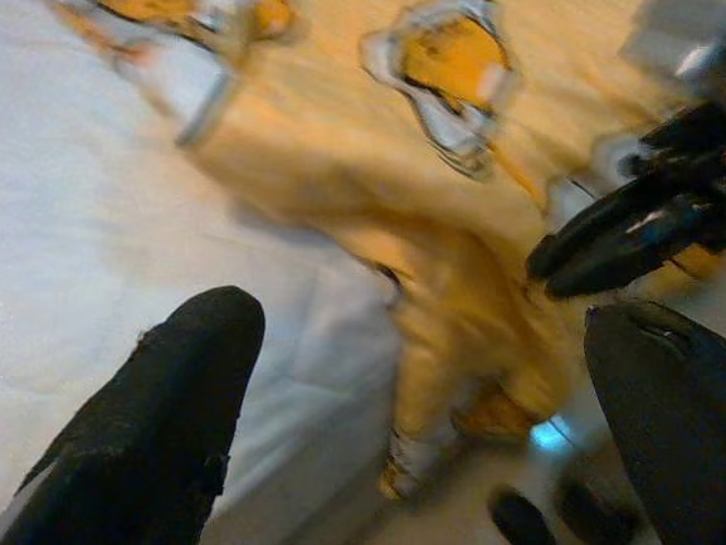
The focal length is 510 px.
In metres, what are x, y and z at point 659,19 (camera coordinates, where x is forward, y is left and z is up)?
(0.197, -0.117, 0.100)

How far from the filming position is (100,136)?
1.458 ft

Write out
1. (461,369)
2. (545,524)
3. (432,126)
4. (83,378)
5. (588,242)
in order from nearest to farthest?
(588,242)
(83,378)
(432,126)
(461,369)
(545,524)

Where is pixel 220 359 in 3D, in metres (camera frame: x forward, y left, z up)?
(0.081, 0.022, -0.014)

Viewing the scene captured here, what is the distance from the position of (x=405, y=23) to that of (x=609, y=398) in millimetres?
469

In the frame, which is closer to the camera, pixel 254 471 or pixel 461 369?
pixel 254 471

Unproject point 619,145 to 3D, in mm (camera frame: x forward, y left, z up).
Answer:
(447, -229, 113)

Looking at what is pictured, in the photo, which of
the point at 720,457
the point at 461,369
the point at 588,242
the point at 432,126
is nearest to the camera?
the point at 720,457

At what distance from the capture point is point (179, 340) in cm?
7.6

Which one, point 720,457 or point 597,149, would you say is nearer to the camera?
point 720,457

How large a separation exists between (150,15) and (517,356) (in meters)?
0.517

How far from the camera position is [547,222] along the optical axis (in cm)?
39.3

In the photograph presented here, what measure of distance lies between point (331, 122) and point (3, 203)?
10.84 inches

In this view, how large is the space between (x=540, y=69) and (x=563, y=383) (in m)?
0.316

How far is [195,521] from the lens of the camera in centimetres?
7.2

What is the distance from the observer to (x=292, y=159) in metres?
0.317

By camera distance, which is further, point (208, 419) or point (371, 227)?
point (371, 227)

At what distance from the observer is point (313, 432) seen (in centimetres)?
41.5

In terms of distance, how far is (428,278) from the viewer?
39.1 centimetres

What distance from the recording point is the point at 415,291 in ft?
1.271

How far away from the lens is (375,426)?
1.637 ft

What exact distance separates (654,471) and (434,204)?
0.930 feet

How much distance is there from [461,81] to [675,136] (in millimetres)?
245
